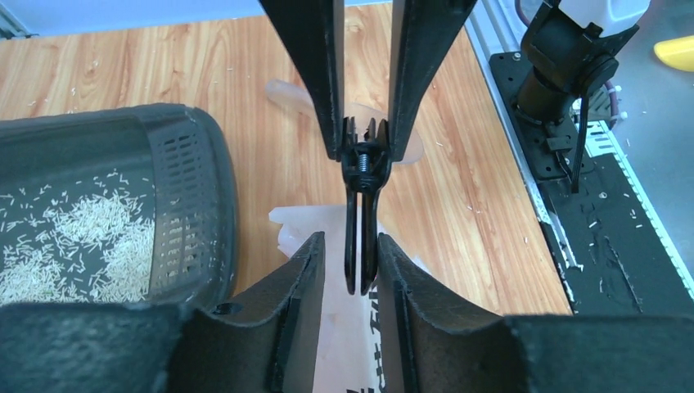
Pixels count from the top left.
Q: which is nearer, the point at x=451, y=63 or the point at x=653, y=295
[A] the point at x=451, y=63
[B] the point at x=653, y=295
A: B
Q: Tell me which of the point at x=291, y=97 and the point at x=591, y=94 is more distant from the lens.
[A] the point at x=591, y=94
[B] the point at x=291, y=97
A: B
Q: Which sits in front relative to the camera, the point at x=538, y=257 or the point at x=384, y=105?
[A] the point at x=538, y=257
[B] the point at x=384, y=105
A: A
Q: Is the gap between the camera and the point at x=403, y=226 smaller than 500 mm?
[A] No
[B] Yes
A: B
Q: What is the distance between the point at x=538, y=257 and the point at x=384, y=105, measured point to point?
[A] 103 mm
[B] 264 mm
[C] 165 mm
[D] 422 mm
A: B
